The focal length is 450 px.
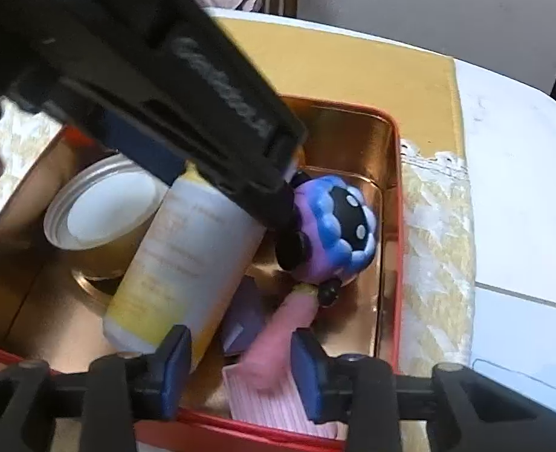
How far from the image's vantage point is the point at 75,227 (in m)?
0.215

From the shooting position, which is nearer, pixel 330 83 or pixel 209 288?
pixel 209 288

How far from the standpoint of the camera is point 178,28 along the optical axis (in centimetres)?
7.3

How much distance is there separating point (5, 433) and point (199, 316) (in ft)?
0.376

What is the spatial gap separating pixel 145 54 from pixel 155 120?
0.078 ft

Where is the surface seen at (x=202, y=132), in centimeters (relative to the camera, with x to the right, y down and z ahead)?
(-1.5, -2.0, 9.1)

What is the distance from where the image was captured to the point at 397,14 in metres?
1.033

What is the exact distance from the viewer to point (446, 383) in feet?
0.264

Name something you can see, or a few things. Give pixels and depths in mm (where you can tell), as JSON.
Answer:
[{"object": "bottle", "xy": [180, 261], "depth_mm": 169}, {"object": "red tin box", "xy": [391, 158]}, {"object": "pink lined card", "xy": [283, 403], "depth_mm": 185}, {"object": "purple-blue toy", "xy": [334, 228], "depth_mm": 193}, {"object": "white-lidded jar", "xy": [107, 213], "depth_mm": 217}, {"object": "pink tube", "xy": [283, 340]}]

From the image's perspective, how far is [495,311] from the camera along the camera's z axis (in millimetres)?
234

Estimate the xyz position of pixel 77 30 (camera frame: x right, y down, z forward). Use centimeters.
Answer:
(-3.2, -3.3, 6.4)

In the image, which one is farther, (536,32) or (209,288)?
(536,32)

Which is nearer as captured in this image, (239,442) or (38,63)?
(38,63)

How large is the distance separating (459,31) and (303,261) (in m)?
1.072

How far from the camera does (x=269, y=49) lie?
40.4cm

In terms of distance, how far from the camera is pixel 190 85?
0.081 metres

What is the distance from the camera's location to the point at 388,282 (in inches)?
7.63

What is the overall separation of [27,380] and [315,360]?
0.067 metres
